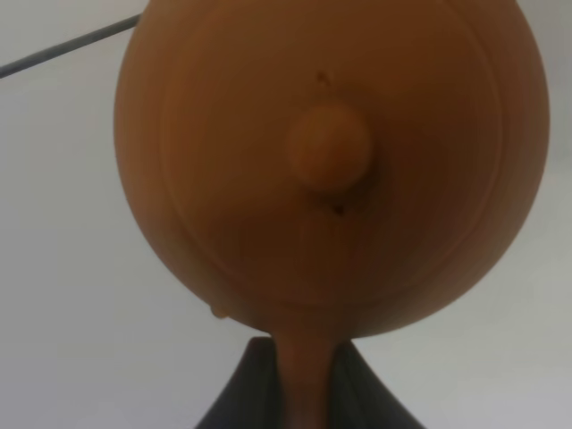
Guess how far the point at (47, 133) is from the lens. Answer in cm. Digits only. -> 24
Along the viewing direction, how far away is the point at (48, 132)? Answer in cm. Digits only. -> 24
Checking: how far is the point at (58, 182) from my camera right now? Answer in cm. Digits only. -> 25
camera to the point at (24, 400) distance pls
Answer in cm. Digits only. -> 30
